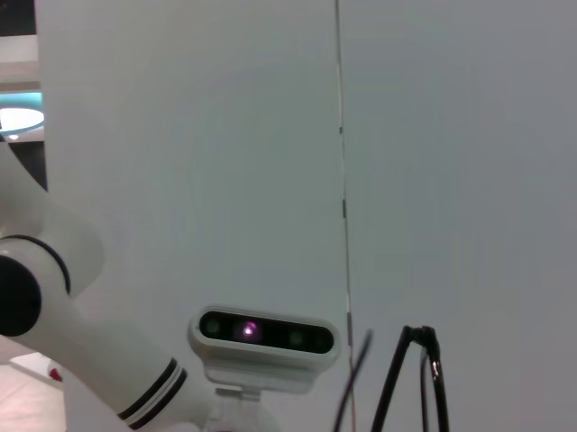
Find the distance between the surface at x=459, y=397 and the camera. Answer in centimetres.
Around 78.0 cm.

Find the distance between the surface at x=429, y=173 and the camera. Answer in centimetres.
Around 75.3 cm.

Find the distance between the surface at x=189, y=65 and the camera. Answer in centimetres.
Around 73.6 cm.

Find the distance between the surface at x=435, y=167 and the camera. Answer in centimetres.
Around 75.2 cm.

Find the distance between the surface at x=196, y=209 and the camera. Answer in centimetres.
Around 75.5 cm.

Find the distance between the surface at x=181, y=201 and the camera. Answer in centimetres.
Around 75.3 cm.

